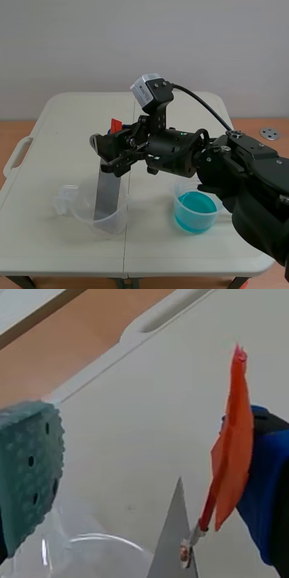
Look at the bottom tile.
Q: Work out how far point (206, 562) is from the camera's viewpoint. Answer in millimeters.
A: 263 millimeters
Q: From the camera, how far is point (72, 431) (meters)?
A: 0.352 meters
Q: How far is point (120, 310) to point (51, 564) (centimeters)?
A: 62.9 centimeters
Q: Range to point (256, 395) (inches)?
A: 12.3 inches
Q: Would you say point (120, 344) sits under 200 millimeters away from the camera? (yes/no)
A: No
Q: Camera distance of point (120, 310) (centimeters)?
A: 78.3 centimeters
